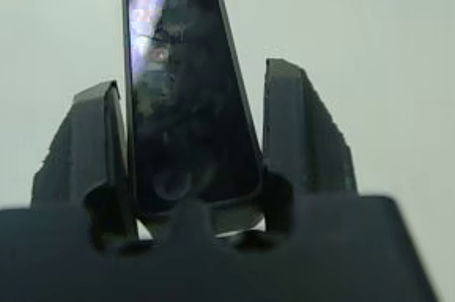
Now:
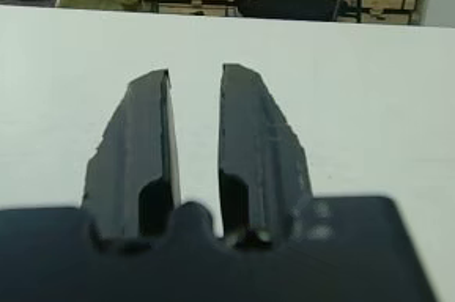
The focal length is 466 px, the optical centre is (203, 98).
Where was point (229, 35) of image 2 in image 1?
out of view
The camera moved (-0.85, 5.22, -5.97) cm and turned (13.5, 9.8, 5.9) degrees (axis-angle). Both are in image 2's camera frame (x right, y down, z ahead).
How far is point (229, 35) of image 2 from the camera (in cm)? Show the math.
In image 1: out of view, so can't triangulate
Depth by eye ≈ 60.5 cm
